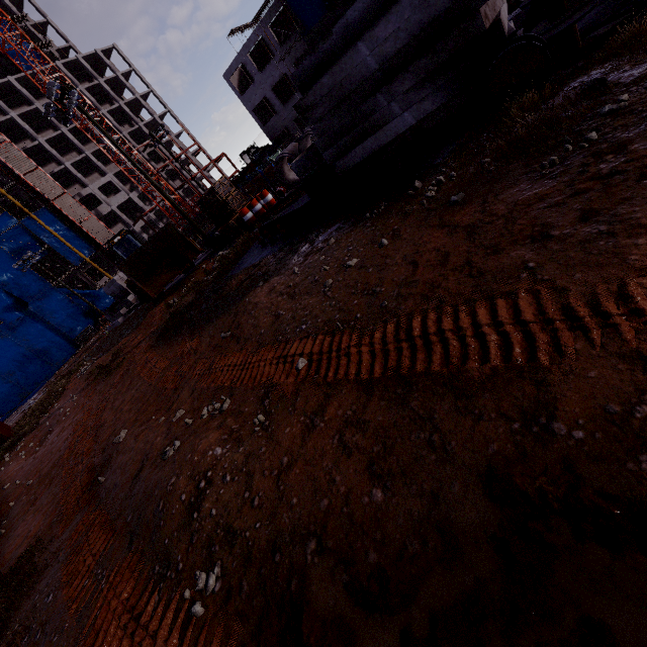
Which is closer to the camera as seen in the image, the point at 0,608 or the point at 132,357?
the point at 0,608

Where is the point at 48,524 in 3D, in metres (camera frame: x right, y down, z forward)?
(-5.08, 3.70, 5.97)

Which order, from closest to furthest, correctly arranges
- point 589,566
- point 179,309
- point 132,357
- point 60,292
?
point 589,566 → point 132,357 → point 179,309 → point 60,292

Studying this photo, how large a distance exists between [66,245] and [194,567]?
57.3 m

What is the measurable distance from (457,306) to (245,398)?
2798 mm

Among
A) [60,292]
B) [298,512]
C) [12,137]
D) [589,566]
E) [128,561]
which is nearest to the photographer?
[589,566]

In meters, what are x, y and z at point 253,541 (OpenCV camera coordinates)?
(-0.55, 1.72, 2.55)

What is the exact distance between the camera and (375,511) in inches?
84.2

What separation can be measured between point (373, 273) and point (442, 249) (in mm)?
990

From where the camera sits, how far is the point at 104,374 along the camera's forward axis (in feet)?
41.8

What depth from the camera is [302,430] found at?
3.09m

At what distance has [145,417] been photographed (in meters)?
6.16

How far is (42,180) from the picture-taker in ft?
147

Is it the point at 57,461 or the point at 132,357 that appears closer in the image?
the point at 57,461

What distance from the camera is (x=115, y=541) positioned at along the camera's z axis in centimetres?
360

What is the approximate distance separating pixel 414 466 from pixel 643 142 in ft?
11.7

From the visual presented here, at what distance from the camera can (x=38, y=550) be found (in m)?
5.07

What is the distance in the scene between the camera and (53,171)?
48.2 m

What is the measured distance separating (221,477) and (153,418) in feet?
11.1

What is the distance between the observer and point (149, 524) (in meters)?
3.39

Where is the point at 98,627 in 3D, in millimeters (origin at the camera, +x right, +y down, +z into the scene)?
(-1998, 2698, 2873)

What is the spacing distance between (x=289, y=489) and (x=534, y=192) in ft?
12.6

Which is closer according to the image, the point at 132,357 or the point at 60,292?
the point at 132,357
